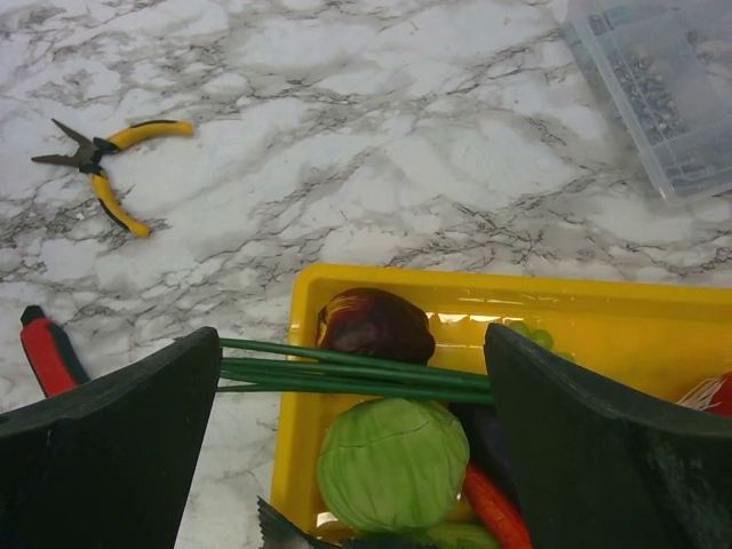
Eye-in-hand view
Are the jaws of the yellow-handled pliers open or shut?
open
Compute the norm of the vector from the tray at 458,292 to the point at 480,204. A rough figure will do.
4 inches
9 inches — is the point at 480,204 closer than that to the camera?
no
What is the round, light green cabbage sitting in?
the yellow tray
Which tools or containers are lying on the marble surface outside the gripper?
pliers, a red and black handled object, a yellow tray, a clear plastic box
